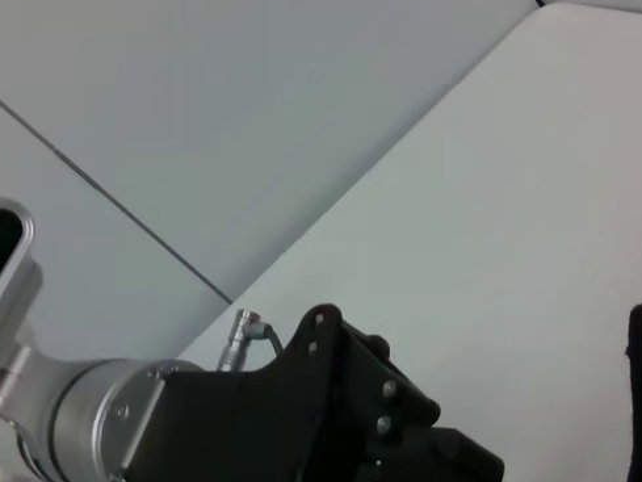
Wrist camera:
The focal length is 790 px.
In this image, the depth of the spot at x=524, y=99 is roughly 658 millimeters.
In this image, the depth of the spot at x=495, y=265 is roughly 547 millimeters.
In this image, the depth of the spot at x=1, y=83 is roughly 621 millimeters.
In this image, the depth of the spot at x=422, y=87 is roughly 756 millimeters.
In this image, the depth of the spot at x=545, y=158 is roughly 590 millimeters.
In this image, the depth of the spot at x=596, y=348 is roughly 452 millimeters.
